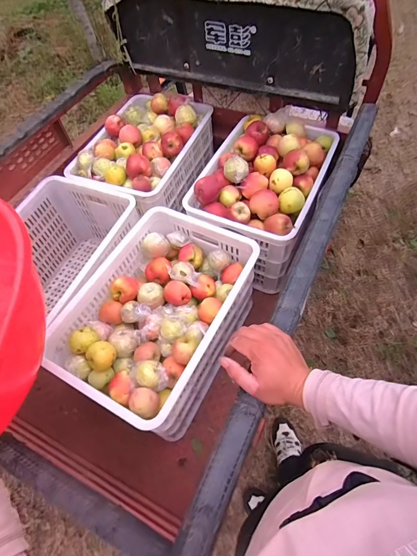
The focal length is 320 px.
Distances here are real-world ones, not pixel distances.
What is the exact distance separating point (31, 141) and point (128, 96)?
1.558 ft

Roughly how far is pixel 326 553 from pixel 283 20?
1088mm

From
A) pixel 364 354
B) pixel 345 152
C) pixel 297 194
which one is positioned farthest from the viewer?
pixel 364 354

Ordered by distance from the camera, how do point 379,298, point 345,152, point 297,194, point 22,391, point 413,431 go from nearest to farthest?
point 413,431, point 22,391, point 345,152, point 297,194, point 379,298

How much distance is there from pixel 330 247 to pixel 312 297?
1.039ft

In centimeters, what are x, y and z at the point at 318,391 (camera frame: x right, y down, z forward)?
(15.4, 15.8, 44.4)

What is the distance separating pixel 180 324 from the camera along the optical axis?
0.80 metres

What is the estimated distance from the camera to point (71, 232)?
1.21 meters

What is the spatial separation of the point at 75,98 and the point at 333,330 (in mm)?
1408

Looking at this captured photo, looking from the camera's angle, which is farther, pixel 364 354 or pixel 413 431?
pixel 364 354

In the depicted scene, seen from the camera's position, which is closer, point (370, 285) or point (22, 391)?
point (22, 391)

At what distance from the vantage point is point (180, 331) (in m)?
0.80

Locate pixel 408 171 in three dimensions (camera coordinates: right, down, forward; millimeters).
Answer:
(1274, -677, 2028)

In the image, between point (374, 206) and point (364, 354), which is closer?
point (364, 354)

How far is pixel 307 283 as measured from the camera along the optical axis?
598mm

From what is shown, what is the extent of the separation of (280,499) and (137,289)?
24.00 inches

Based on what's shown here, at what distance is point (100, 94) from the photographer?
245.3 centimetres

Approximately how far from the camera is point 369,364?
1.40 meters

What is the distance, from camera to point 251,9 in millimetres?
857

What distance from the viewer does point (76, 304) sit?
31.02 inches

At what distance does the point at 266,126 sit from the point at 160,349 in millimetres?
785

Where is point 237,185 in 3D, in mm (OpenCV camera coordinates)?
(86, -280, 958)

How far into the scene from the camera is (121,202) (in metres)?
1.00
